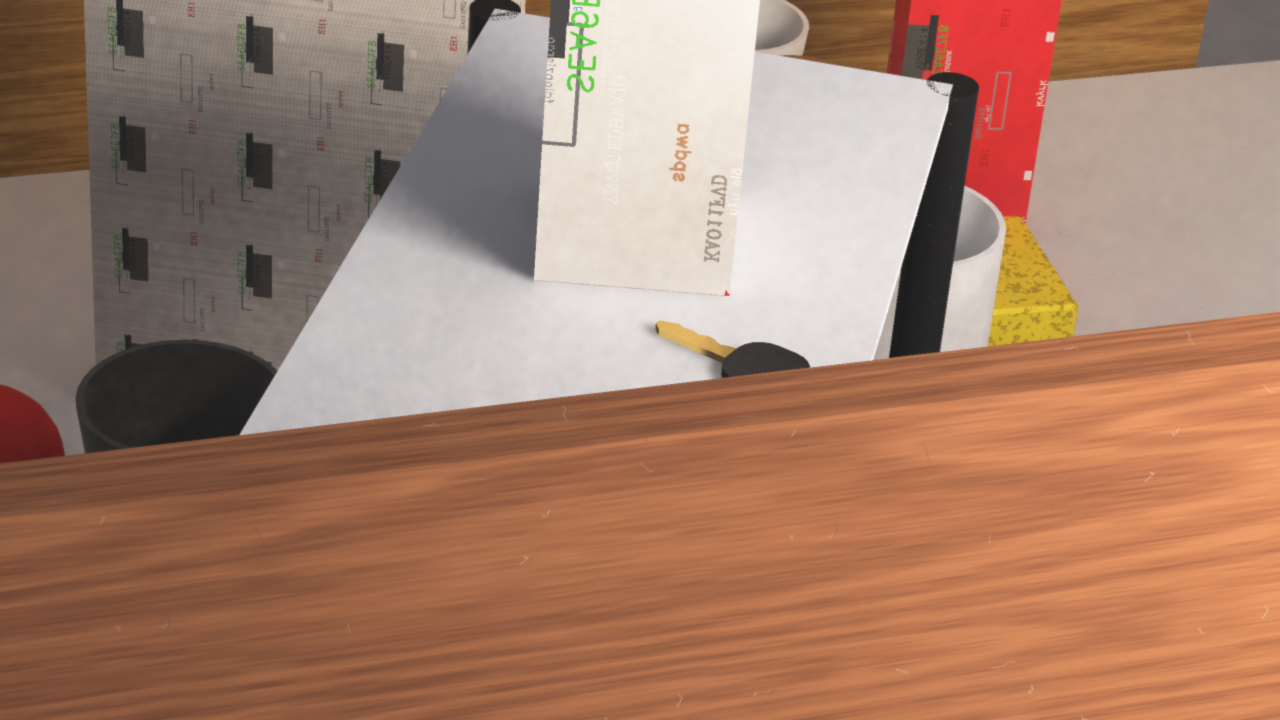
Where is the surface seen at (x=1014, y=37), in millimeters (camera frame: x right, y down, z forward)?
(195, -168, 1596)

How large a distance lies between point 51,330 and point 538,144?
511 millimetres

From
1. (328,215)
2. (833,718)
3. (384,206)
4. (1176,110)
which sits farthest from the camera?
(1176,110)

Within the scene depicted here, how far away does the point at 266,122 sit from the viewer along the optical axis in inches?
54.16

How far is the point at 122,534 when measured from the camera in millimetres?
667

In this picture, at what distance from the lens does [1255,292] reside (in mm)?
1643

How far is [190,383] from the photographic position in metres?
1.34

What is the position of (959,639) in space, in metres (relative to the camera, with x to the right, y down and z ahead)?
(0.079, 0.069, 0.763)

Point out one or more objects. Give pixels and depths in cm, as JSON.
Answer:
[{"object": "key", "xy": [732, 356], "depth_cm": 98.0}]

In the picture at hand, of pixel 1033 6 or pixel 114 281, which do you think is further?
pixel 1033 6

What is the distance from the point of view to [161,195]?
1.40 meters

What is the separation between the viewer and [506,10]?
117.9 centimetres

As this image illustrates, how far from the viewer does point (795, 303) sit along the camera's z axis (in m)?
1.02

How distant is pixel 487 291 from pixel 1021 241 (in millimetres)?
644

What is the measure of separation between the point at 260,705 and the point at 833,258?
386 millimetres

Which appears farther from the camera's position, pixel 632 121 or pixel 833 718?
pixel 632 121

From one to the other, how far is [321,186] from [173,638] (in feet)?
2.35

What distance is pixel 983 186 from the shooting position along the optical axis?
164.4cm
